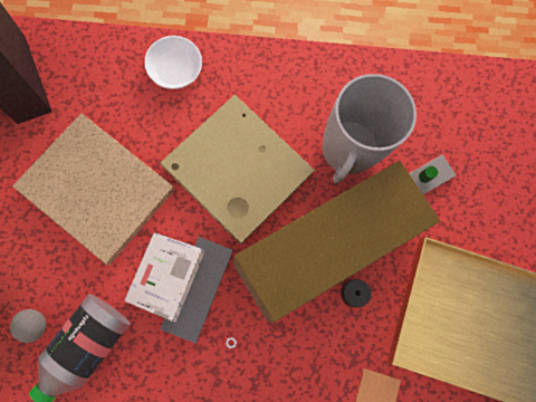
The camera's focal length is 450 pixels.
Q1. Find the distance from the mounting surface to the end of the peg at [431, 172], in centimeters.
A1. 2

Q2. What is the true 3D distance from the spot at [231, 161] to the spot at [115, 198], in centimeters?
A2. 17

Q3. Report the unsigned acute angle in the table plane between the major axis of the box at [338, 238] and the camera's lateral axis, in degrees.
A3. 31

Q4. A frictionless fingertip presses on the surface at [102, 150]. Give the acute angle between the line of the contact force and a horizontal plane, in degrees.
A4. 90

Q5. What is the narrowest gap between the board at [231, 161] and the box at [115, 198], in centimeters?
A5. 1

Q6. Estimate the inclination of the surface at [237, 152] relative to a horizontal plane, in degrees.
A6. 0

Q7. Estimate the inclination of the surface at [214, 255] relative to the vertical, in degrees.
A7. 90

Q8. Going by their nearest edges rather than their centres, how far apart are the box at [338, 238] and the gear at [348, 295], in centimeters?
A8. 1

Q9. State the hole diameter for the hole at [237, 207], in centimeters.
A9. 3

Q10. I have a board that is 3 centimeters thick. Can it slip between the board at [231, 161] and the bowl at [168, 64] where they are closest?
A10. yes

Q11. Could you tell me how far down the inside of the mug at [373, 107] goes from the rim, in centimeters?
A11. 12

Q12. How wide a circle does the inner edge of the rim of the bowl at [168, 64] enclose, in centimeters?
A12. 8

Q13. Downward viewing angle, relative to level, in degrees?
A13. 75

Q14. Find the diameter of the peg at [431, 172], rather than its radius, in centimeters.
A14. 2

